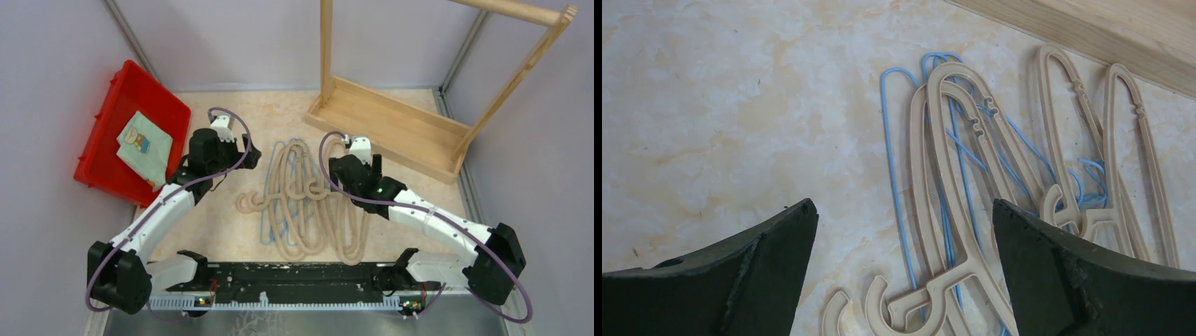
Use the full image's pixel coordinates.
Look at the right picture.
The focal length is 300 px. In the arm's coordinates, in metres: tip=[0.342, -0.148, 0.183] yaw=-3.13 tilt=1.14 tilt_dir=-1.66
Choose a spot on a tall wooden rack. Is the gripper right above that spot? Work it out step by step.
Tall wooden rack: pixel (1106, 28)
Spot straight below the gripper: (869, 228)
Error right in the picture ≈ 0.286 m
Error up in the picture ≈ 0.251 m
Picture right, in the arm's axes = (cos(yaw), sin(yaw)) = (cos(-3.13), sin(-3.13)) = (-1.000, -0.012)
Picture up, in the arm's axes = (-sin(yaw), cos(yaw)) = (0.012, -1.000)
Move = error right · picture right + error up · picture up = 0.286 · (-1.000, -0.012) + 0.251 · (0.012, -1.000) = (-0.283, -0.254) m
Target = tip + move = (0.342, -0.148) + (-0.283, -0.254) = (0.059, -0.402) m
Distance to move = √((-0.283)² + (-0.254)²) = 0.380 m
Lined up (within 0.02 m)? 0.380 ≥ 0.02, so no
